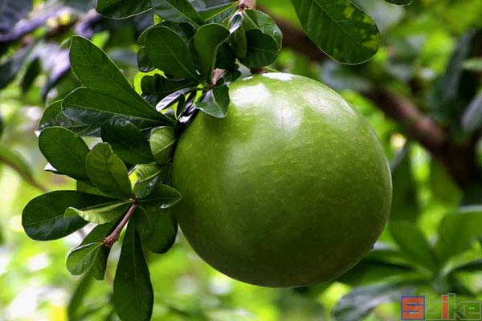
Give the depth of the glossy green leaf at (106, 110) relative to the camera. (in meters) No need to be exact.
0.74 meters
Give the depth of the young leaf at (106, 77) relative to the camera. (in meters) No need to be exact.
0.73 meters
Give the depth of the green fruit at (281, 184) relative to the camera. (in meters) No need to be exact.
0.68 meters
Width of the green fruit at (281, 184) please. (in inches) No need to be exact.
6 inches
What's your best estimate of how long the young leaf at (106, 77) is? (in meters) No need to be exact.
0.09 meters
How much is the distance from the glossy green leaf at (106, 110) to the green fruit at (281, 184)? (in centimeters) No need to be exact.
15 centimeters
